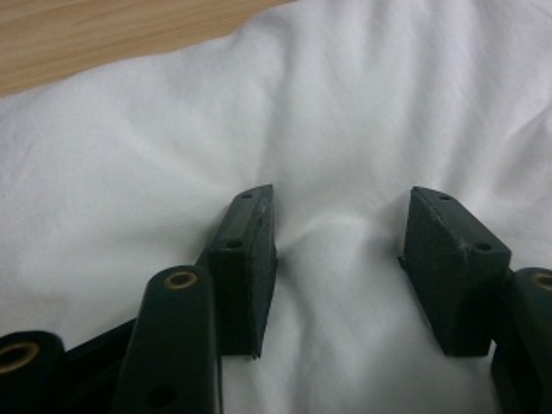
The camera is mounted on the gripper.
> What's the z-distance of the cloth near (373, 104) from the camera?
0.131 meters
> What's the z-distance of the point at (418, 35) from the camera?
0.142 meters
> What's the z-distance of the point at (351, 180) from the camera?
0.128 meters
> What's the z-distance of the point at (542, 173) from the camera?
0.141 meters
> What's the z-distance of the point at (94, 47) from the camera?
0.225 meters
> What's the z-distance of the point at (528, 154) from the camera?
0.143 meters
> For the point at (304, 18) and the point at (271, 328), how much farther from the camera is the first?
0.047 meters
